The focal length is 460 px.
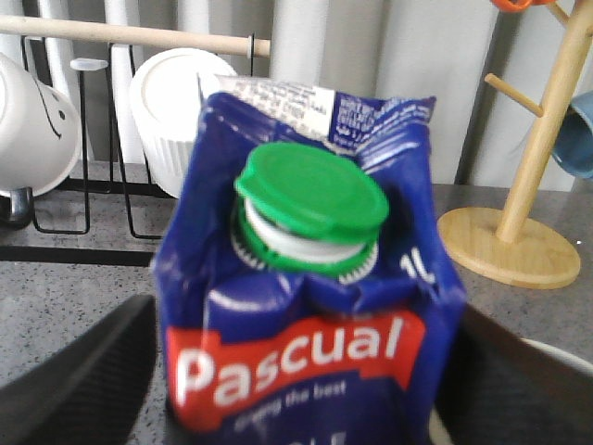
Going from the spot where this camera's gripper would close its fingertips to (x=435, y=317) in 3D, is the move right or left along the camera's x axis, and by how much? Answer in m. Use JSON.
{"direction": "right", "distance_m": 0.025}

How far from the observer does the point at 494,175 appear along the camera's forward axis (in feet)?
1.872

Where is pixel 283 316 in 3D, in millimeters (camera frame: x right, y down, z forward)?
(-2, 19, 77)

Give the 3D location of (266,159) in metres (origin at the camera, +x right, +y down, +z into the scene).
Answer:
(-0.006, -0.009, 0.089)

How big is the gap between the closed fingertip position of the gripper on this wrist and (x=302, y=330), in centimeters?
3.8

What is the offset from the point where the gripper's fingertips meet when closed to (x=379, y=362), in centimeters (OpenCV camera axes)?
(1.6, -0.4, -3.2)

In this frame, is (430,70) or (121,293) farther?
(430,70)

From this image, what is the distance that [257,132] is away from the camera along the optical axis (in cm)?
10.4

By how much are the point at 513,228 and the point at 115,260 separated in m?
0.356

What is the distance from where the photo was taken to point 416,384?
0.086 metres

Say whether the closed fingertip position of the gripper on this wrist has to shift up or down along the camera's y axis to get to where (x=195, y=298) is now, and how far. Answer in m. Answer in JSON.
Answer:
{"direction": "up", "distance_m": 0.017}

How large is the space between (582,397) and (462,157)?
52.9 centimetres

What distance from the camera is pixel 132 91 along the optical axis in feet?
0.985

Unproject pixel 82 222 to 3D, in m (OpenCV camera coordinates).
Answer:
(-0.195, 0.016, 0.418)

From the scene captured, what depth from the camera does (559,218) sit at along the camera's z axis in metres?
0.530

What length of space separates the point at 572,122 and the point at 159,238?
1.236ft

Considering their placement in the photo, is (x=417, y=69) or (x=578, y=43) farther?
(x=417, y=69)

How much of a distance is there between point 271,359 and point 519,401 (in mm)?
39

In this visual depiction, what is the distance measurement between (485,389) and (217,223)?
5.6cm

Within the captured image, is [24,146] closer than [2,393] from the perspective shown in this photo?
No

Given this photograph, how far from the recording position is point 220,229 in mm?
86

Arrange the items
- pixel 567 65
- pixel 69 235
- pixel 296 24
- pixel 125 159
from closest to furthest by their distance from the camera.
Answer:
pixel 567 65 → pixel 69 235 → pixel 296 24 → pixel 125 159

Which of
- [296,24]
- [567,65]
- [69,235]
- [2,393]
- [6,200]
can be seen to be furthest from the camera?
[296,24]

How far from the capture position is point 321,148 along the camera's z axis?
0.111 meters

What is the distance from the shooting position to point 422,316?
0.082 metres

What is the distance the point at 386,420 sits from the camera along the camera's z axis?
3.47 inches
